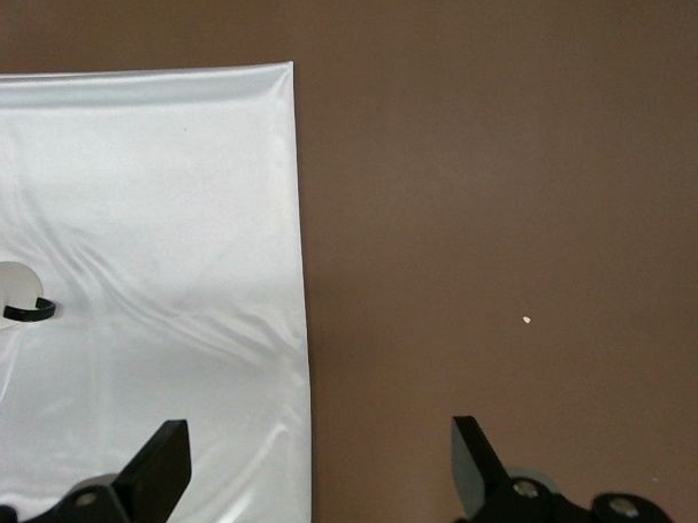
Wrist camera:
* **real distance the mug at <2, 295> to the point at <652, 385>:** 34 in
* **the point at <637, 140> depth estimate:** 23 in
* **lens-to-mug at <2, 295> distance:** 21 in
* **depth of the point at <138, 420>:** 25 in
